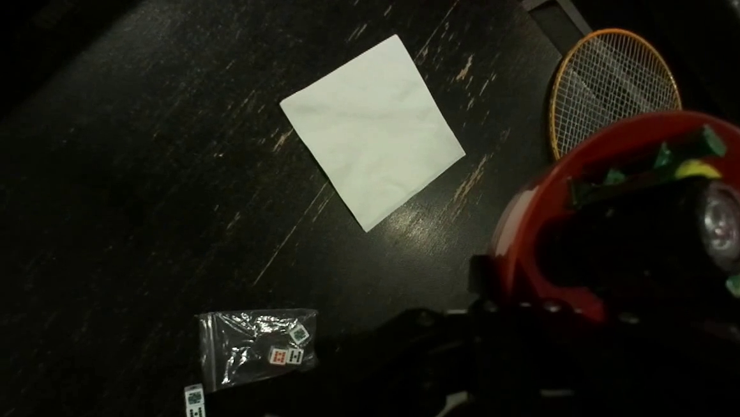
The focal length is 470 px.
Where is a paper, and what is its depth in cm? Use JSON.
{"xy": [364, 116], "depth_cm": 52.8}
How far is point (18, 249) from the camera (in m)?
0.40
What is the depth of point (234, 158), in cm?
47.2
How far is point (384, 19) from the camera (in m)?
0.53
